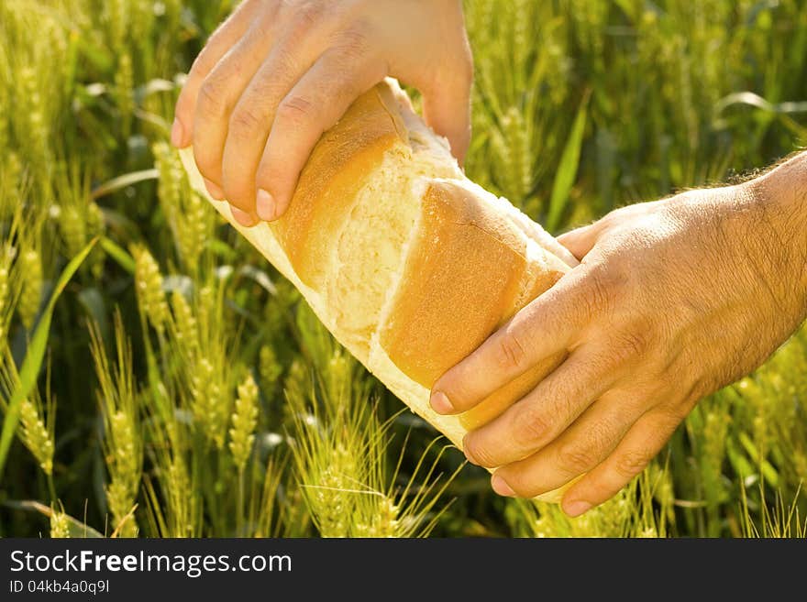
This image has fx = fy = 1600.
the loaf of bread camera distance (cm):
80.4
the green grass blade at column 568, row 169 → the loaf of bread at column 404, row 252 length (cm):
31.6
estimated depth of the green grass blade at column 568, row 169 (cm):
109.2
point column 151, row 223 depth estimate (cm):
117.9
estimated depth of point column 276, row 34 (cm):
83.4
